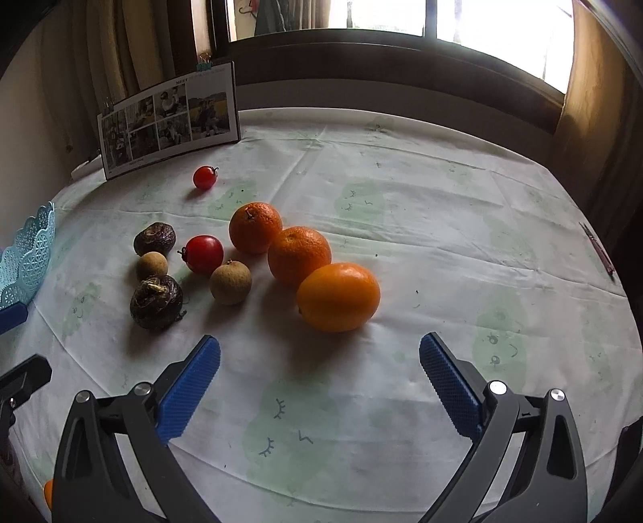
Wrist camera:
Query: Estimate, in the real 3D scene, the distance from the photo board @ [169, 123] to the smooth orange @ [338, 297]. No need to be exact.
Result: Approximately 41 cm
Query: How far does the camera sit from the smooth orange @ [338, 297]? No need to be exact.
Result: Approximately 12 cm
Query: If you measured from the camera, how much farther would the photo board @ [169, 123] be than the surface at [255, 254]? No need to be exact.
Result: Approximately 13 cm
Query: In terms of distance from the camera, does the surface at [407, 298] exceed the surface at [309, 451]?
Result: Yes
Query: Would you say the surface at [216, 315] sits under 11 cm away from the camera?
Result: No
